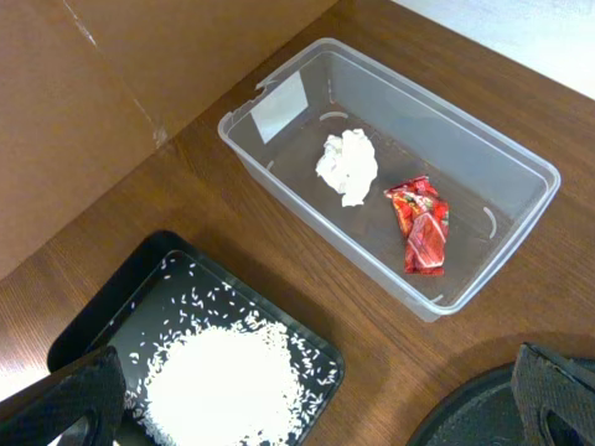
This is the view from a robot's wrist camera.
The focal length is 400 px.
Straight-line range from the fingertips to the red wrapper: 364 millimeters.
